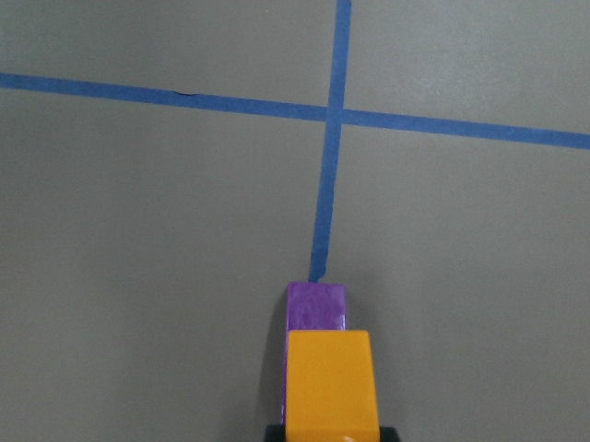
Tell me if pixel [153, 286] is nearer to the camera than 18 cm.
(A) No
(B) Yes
(A)
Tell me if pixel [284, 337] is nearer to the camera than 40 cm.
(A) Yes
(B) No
(A)
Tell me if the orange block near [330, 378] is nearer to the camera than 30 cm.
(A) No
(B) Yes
(B)
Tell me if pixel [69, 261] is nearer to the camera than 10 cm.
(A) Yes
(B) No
(B)
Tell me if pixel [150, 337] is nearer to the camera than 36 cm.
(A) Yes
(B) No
(A)
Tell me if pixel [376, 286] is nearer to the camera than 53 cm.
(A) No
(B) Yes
(B)
